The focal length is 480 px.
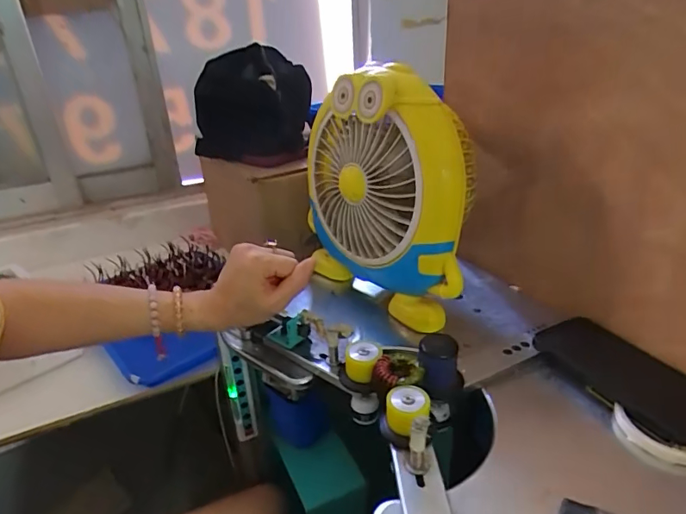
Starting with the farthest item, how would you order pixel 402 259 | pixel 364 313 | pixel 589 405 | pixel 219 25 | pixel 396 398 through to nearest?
pixel 219 25 → pixel 364 313 → pixel 402 259 → pixel 589 405 → pixel 396 398

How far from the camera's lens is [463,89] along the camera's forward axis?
60.5 centimetres

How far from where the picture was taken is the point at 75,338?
0.481m

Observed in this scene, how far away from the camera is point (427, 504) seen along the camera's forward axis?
35.0 cm

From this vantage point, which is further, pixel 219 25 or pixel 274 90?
pixel 219 25

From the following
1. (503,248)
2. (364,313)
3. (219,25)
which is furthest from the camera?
(219,25)

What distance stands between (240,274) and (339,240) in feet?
0.615

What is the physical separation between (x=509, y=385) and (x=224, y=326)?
29.3 cm

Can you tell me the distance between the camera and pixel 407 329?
56.4cm

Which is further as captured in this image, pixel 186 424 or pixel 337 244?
pixel 186 424

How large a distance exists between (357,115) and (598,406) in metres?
0.376

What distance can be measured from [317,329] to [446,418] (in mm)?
156

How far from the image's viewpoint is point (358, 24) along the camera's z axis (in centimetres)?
105.2

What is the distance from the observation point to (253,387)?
0.664 metres

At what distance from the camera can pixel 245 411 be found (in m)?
0.662

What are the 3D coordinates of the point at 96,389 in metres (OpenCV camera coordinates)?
(-0.334, 0.180, 0.654)

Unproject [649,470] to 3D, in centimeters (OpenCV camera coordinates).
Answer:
(24.5, 17.1, 38.5)

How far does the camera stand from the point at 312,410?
52.3 cm

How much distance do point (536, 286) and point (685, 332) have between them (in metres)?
0.186

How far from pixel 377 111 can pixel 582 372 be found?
0.331 metres

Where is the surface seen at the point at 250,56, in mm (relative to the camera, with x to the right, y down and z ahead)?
(-167, -361, 866)

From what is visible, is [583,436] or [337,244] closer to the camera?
[583,436]

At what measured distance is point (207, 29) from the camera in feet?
3.499
